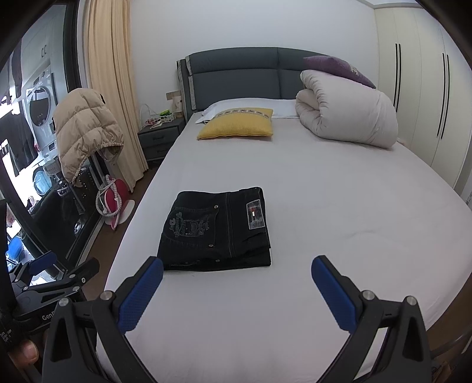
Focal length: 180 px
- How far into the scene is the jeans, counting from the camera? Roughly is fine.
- 0.43 m
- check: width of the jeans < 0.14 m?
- no
